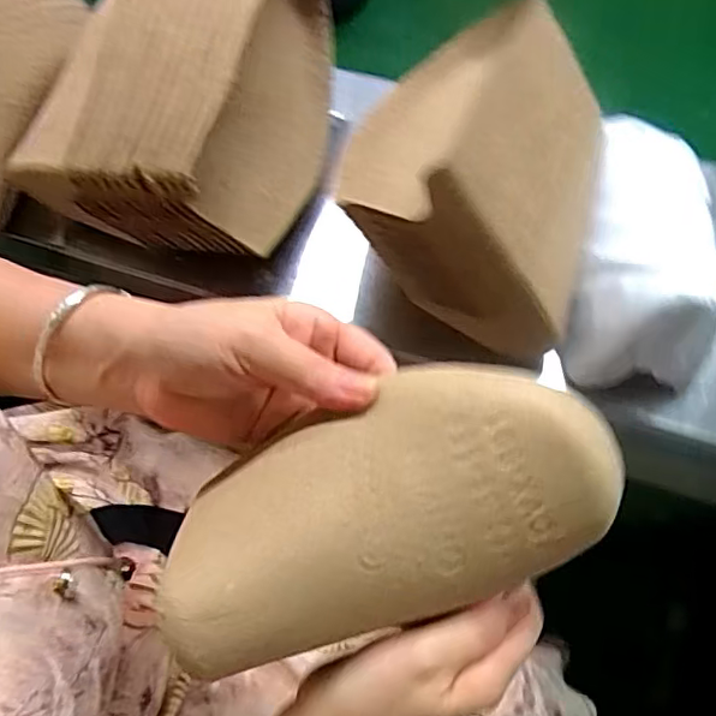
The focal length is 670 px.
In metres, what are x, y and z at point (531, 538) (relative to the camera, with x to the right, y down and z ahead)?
(0.071, 0.073, 0.261)

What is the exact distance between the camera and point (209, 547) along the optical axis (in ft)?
0.885

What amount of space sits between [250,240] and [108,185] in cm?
9.1

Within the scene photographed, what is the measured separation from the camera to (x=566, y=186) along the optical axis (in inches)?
16.06

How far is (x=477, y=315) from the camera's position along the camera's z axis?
0.418 metres

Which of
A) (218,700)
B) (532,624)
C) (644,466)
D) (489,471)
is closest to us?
(489,471)

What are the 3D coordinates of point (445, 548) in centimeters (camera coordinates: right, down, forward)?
(3.5, 7.7, 26.3)

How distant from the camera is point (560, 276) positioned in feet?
1.309

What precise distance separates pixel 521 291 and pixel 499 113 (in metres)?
0.099

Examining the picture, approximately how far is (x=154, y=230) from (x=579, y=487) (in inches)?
13.53

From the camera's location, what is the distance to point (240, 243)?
46.2 cm

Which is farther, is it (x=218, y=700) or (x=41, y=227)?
(x=41, y=227)

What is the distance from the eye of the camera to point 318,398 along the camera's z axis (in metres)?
0.292

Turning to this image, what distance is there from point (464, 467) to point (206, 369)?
118mm

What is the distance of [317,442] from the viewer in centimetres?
29.0

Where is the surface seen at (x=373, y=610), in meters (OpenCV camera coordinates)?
(0.006, 0.104, 0.266)

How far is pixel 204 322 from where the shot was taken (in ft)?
0.988

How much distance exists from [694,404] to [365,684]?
30.6cm

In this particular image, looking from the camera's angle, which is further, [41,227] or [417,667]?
[41,227]

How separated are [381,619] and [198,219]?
0.293 m

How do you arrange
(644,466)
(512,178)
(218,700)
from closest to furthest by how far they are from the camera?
(512,178)
(218,700)
(644,466)

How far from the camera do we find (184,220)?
0.458 meters

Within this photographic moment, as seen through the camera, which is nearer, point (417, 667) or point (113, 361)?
point (417, 667)
